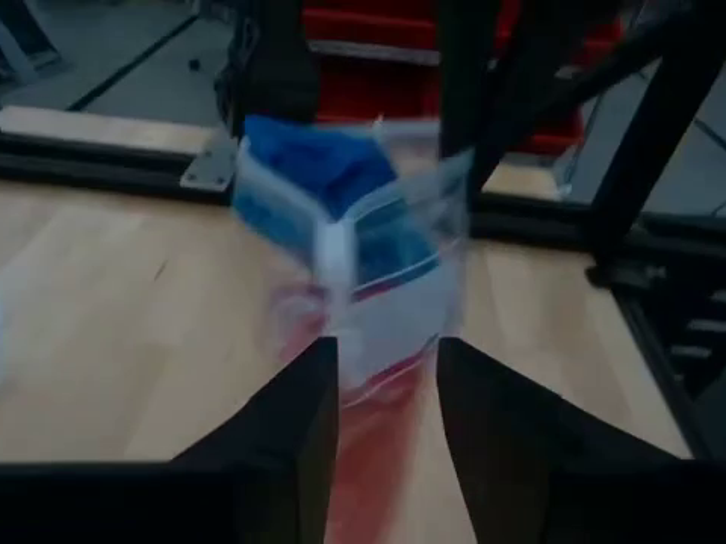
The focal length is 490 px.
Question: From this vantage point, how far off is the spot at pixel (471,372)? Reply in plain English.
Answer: Looking through the camera, the spot at pixel (471,372) is about 8.7 centimeters away.

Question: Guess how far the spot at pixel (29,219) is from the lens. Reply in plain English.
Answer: The spot at pixel (29,219) is at a depth of 46.0 centimeters.

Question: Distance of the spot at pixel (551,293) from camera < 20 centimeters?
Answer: Nope

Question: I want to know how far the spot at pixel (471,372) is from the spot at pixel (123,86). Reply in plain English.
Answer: As the crow flies, the spot at pixel (471,372) to the spot at pixel (123,86) is 300.6 centimeters.

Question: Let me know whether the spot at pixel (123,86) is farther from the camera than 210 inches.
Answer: Nope

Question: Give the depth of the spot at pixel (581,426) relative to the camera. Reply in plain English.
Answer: From the viewpoint of this photo, the spot at pixel (581,426) is 6.8 centimeters away.

